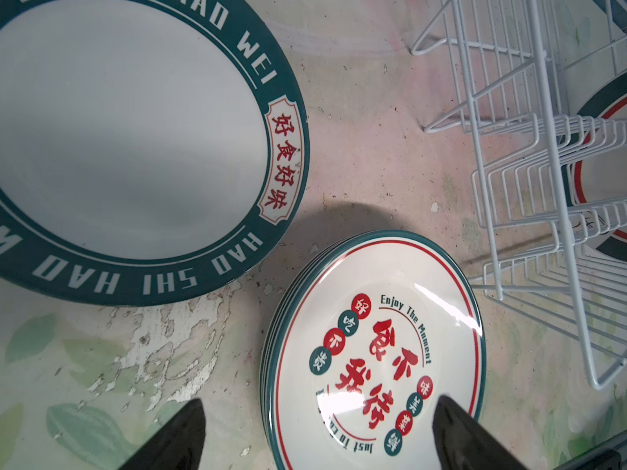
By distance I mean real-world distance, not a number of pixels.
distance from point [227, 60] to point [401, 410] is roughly 269 mm
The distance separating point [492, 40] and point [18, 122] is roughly 457 mm.
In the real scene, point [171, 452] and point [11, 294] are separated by 146 mm, point to point.
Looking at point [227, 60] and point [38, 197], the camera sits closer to point [38, 197].
